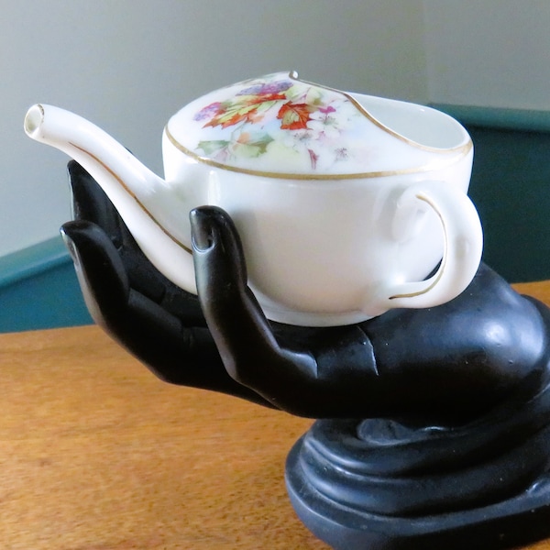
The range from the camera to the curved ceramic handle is thirty-four centimetres.
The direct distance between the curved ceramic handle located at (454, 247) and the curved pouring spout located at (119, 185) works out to eleven centimetres.
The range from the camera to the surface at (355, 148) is thirty-five centimetres.
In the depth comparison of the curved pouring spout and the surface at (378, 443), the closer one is the curved pouring spout.
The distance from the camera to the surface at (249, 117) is thirty-six centimetres.
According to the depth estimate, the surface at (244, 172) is thirty-five centimetres from the camera.
